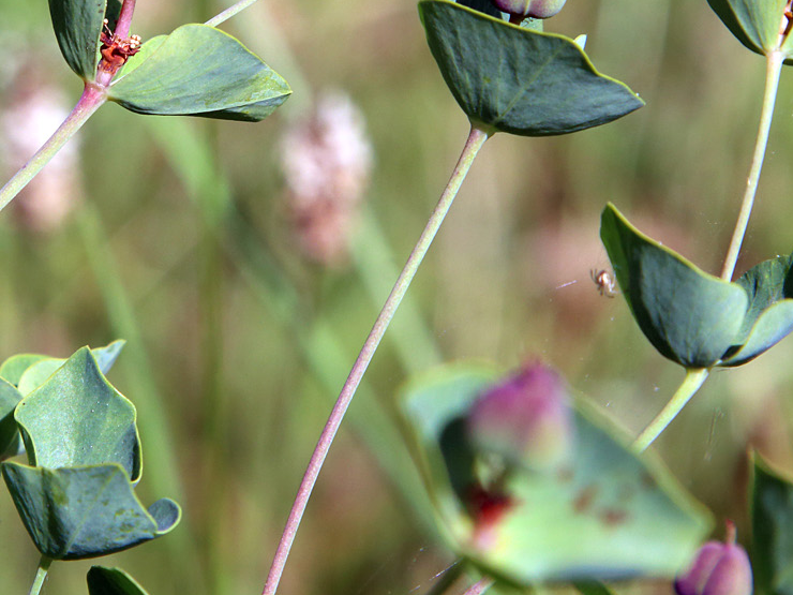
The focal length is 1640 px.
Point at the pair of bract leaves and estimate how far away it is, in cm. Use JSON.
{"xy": [554, 502], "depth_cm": 9.4}
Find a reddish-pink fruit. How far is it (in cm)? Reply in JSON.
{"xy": [524, 419], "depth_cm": 8.6}
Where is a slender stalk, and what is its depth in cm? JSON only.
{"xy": [359, 370], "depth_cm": 11.3}
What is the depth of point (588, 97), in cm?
11.7
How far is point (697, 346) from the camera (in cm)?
11.5
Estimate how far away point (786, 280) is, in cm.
12.4
